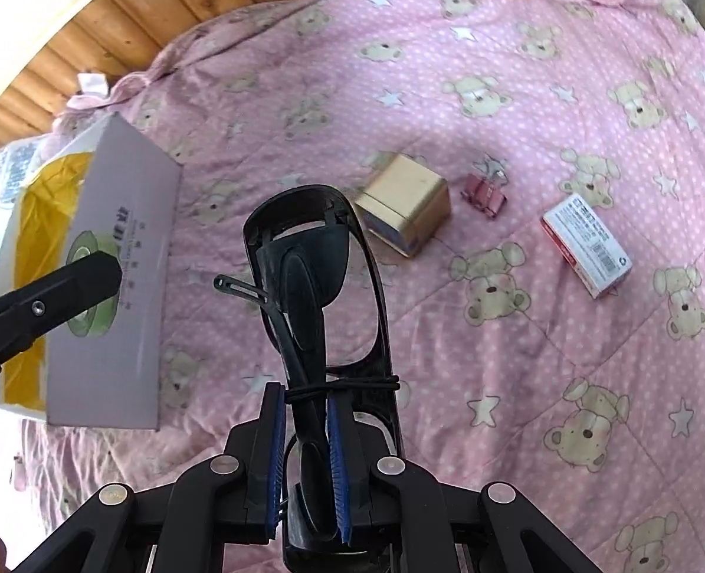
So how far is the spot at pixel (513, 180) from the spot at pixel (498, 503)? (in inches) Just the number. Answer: 10.2
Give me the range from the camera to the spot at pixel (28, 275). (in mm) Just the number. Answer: 340
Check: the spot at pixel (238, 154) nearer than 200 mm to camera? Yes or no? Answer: No.
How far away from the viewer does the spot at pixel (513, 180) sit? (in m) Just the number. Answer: 0.265
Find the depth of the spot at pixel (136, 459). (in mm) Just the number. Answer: 280
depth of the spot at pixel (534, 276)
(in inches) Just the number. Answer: 9.4
